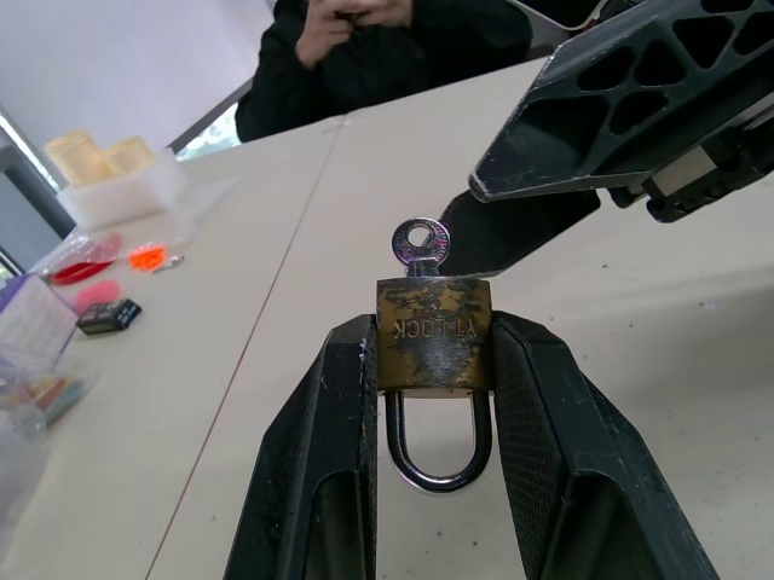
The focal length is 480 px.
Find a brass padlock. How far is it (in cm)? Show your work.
Location: (433, 319)
Edge pixels: (434, 220), (434, 491)
Size in the image = 491 − 220 = 271 px
Actual size ≈ 5.6 cm
Depth = focal length × actual size / size in the image = 480 × 5.6 / 271 = 9.9 cm
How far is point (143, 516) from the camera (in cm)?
24.2
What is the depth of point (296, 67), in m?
0.838
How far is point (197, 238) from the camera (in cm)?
48.7
